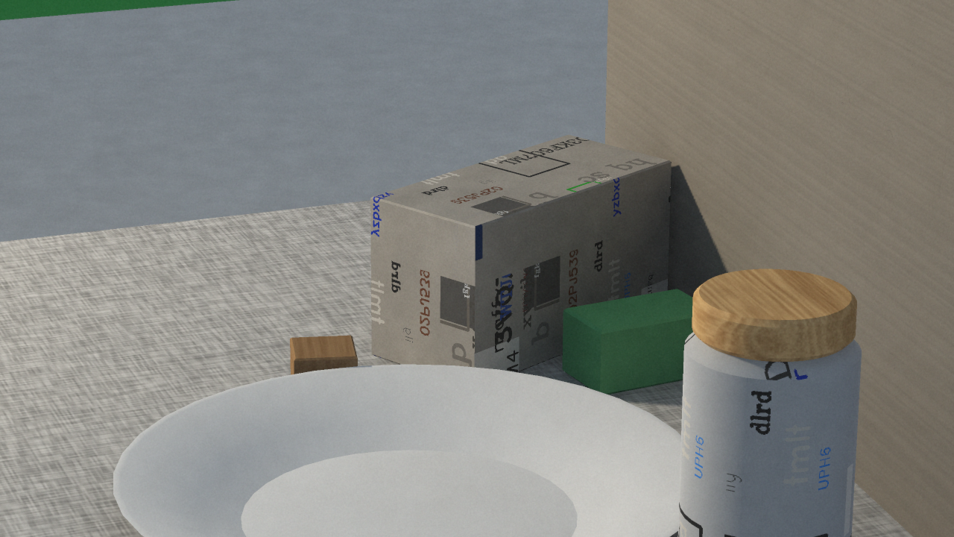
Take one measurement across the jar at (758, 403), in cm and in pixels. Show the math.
Actual size ≈ 6.0 cm
Edges: (683, 401), (858, 407)
Size in pixels = √((858 - 683)² + (407 - 401)²) = 175 px
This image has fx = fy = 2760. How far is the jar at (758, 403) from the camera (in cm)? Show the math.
Distance = focal length × actual size / size in pixels = 2760 × 6.0 / 175 = 94.6 cm
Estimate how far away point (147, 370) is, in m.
1.217
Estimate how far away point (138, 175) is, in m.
4.568
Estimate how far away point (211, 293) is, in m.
1.313
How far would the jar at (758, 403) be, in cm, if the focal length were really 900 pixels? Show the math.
Distance = focal length × actual size / size in pixels = 900 × 6.0 / 175 = 30.9 cm
